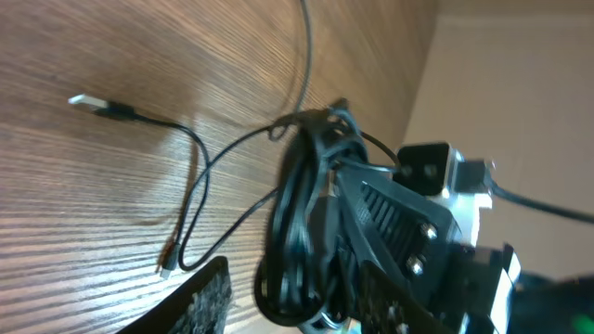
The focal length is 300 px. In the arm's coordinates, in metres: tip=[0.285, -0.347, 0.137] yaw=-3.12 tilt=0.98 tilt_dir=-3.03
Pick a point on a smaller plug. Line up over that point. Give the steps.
Smaller plug: at (170, 263)
Where the gripper would land: (269, 262)
Error right in the image ≈ 0.042 m, ignoring height (the point only appears left of the landing spot because of the viewpoint)
Error up in the image ≈ -0.096 m
Image right, in the arm's axes = (cos(yaw), sin(yaw)) = (cos(-3.12), sin(-3.12)) = (-1.000, -0.022)
Image up, in the arm's axes = (-sin(yaw), cos(yaw)) = (0.022, -1.000)
Move = error right × image right + error up × image up = 0.042 × (-1.000, -0.022) + (-0.096) × (0.022, -1.000) = (-0.044, 0.095) m
Goal = tip + move = (0.285, -0.347) + (-0.044, 0.095) = (0.241, -0.252) m
Distance to move = √((-0.044)² + 0.095²) = 0.105 m
Lined up to begin with (within 0.02 m)? 0.105 ≥ 0.02, so no
